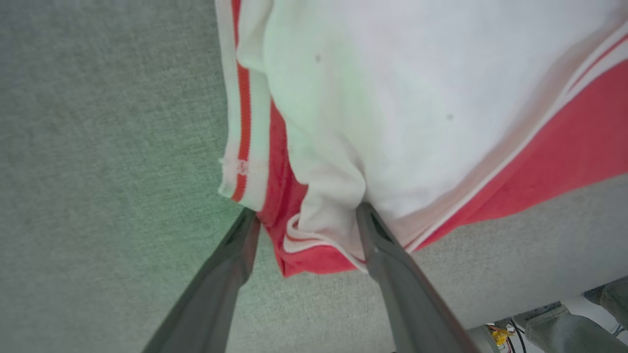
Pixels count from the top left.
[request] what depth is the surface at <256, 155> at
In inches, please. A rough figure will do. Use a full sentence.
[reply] In camera coordinates, the surface at <256, 155> has a depth of 3 inches.
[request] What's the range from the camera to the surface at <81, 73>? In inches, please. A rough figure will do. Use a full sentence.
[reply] The range from the camera to the surface at <81, 73> is 3 inches.
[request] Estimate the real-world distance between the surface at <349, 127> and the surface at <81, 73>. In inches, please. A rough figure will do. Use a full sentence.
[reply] The distance separating the surface at <349, 127> and the surface at <81, 73> is roughly 4 inches.
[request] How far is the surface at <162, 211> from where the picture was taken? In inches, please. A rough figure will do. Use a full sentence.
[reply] In camera coordinates, the surface at <162, 211> has a depth of 4 inches.
